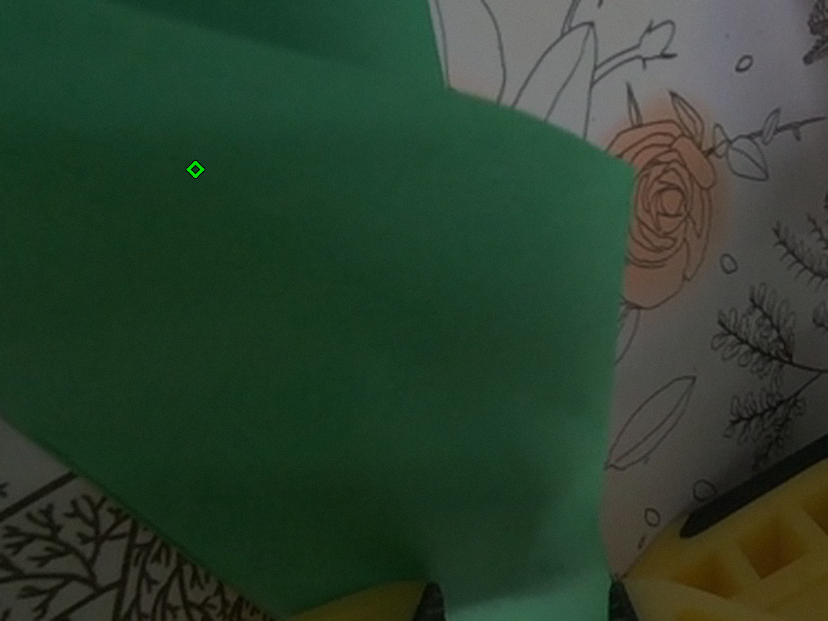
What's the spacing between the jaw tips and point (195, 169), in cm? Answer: 5.8 centimeters
